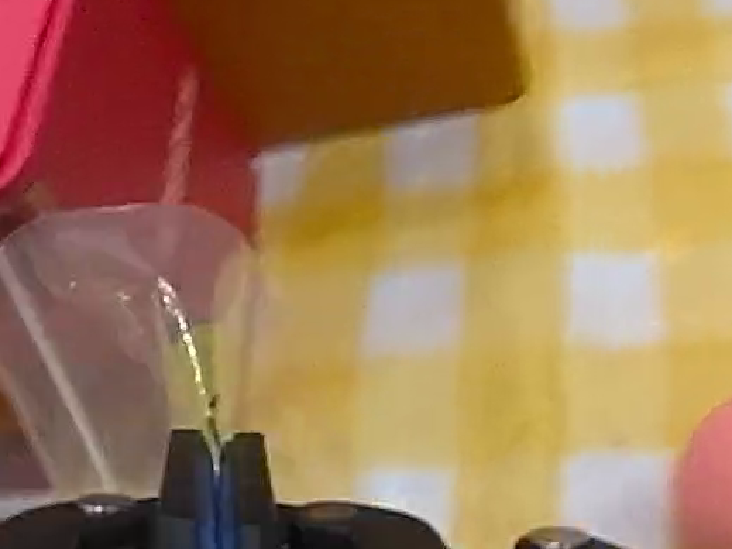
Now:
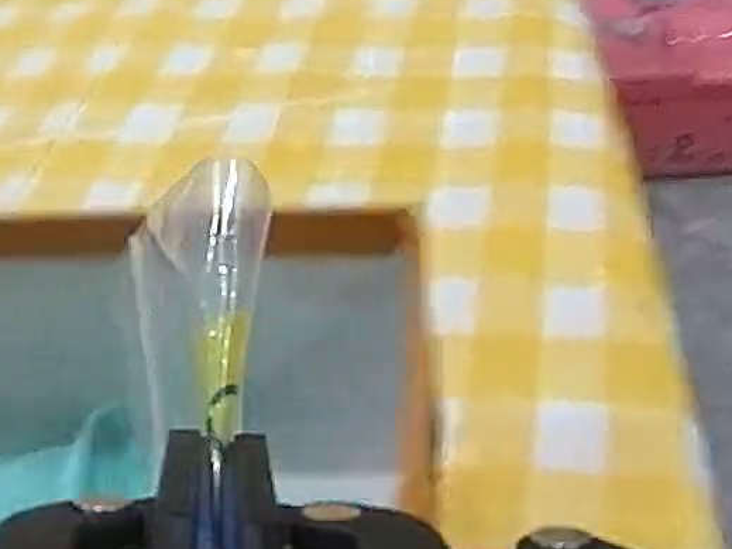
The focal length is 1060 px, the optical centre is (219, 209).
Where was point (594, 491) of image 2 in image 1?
out of view
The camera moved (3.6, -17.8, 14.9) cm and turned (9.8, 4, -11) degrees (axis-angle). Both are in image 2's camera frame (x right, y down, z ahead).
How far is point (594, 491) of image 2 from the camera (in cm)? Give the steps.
In image 1: out of view, so can't triangulate
Depth by eye ≈ 32.1 cm
